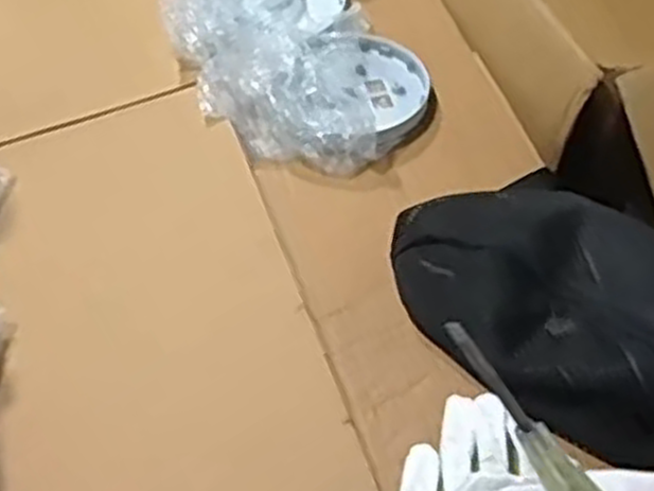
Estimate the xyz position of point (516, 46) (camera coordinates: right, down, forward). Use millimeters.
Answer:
(159, -168, 715)

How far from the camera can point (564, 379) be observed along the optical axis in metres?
0.511

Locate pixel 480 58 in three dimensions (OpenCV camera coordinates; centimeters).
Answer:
(13.6, -16.7, 75.6)

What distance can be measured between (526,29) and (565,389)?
33.0 centimetres

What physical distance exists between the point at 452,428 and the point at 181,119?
0.331m

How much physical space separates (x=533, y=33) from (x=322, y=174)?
21.0cm

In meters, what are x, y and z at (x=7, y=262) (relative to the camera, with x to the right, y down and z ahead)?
(-0.236, 0.012, 0.612)

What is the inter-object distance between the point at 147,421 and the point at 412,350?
0.594 feet

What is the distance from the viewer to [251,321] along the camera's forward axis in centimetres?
56.8

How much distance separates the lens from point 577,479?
35.6cm

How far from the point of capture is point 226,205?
0.632 metres

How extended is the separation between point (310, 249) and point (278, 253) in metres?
0.037

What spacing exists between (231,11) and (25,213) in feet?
0.893

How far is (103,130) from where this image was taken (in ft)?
2.248

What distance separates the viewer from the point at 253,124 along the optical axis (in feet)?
2.271

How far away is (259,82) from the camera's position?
26.69 inches

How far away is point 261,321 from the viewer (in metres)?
0.566

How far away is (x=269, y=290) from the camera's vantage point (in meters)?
0.578
